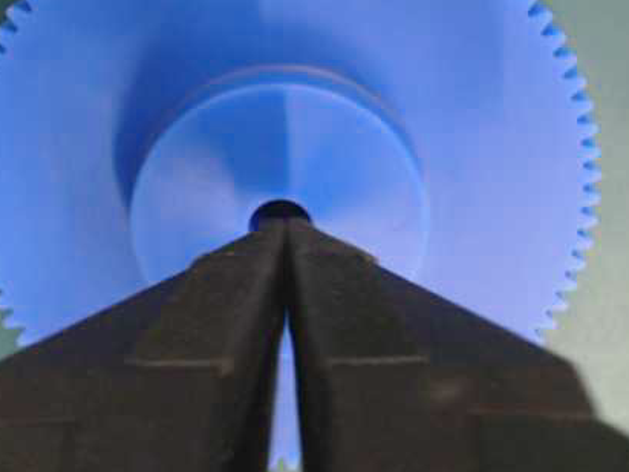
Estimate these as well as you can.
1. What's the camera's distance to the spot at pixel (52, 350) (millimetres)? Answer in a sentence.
The depth is 105mm.
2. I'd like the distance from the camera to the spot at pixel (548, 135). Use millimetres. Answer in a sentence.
Its depth is about 186mm.
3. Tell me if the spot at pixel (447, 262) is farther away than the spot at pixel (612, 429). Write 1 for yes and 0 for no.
1
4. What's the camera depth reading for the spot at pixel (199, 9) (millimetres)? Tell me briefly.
175mm.
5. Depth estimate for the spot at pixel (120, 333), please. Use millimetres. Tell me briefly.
Estimated at 111mm.
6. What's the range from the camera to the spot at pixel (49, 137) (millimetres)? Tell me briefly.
Around 184mm.
